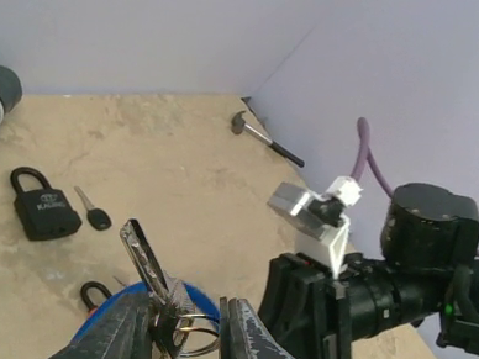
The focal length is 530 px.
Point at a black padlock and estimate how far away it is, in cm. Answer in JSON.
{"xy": [51, 221], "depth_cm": 53.4}
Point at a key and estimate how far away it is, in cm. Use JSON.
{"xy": [99, 220], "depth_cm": 60.6}
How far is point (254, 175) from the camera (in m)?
0.885
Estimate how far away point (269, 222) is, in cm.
83.0
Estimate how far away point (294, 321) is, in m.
0.405
